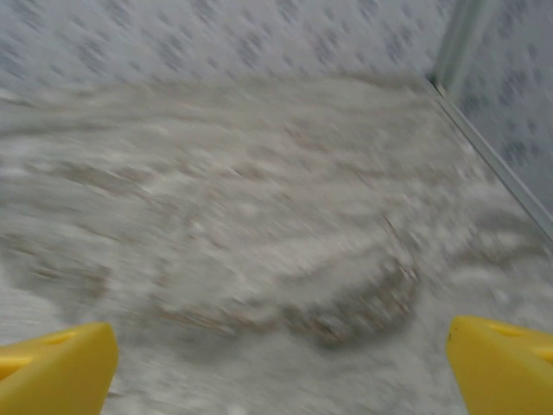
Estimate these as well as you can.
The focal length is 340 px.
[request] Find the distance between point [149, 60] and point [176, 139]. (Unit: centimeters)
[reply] 18.2 cm or so.
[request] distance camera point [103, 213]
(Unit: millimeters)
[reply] Roughly 321 mm from the viewpoint.
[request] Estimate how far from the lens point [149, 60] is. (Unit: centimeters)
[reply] 50.1 cm, roughly.
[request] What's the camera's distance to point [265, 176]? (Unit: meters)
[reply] Roughly 0.358 m from the viewpoint.
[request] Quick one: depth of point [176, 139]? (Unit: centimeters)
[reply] 40.4 cm or so.
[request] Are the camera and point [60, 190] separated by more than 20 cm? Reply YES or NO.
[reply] YES
